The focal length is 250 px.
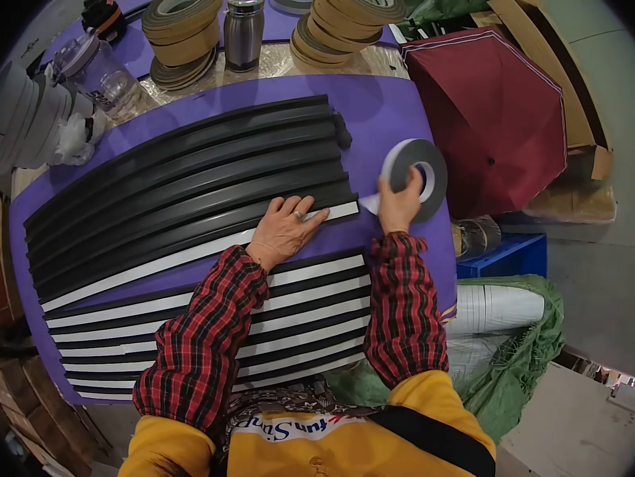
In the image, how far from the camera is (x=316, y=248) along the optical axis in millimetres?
437

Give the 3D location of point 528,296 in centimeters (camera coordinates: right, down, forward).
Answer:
(67.9, 17.8, 55.1)

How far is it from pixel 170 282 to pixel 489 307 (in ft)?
2.83

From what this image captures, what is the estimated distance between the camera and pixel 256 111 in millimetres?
382

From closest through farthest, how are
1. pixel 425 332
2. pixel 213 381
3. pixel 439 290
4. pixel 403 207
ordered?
pixel 213 381, pixel 425 332, pixel 403 207, pixel 439 290

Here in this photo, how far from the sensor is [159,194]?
1.187 ft

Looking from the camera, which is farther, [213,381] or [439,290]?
[439,290]

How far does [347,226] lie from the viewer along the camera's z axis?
0.45 m

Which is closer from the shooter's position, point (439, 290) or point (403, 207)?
point (403, 207)

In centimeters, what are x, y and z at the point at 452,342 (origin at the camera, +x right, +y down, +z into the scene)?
(56.8, 43.3, 84.9)

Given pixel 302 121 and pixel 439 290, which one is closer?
pixel 302 121

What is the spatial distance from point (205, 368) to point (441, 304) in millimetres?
503

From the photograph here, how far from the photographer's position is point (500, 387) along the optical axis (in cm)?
49.9

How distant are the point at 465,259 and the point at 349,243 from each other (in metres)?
0.82

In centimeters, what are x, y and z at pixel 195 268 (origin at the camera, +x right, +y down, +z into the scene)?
(-21.1, 4.9, 38.2)

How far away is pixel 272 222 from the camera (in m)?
0.38

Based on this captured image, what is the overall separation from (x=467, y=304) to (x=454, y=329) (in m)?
0.10

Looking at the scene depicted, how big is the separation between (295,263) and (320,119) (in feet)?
0.87

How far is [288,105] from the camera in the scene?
0.39 meters

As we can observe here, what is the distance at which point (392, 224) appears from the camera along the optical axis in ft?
1.22

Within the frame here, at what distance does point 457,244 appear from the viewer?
97.3 centimetres

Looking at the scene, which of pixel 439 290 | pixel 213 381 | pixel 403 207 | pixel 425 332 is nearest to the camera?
pixel 213 381

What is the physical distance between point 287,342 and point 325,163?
32.8 centimetres
